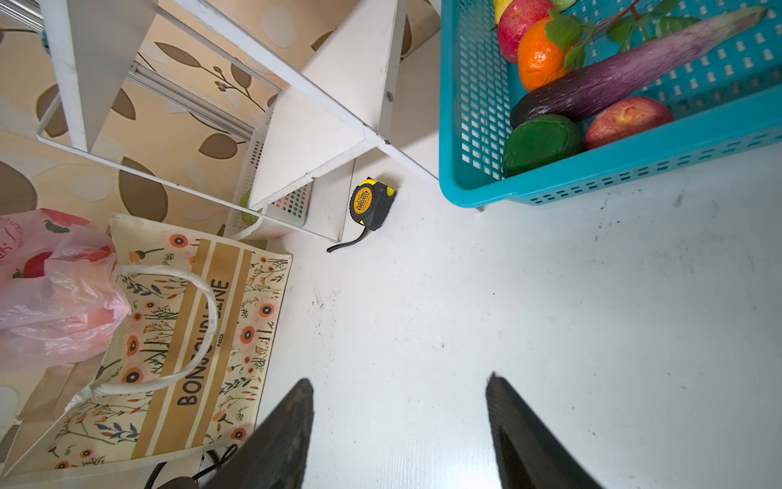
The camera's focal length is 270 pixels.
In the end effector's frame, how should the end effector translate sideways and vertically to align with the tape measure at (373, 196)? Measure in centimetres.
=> Left by 3.8 cm; down by 4.8 cm
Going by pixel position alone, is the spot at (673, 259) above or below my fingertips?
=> Above
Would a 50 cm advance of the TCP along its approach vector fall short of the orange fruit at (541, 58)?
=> No
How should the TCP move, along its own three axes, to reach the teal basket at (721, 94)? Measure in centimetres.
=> Right by 23.7 cm; up by 8.5 cm; forward by 15.9 cm
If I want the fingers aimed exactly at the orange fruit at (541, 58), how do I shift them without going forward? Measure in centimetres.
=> Right by 13.3 cm; up by 11.2 cm
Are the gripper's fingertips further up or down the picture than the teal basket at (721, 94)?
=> Down
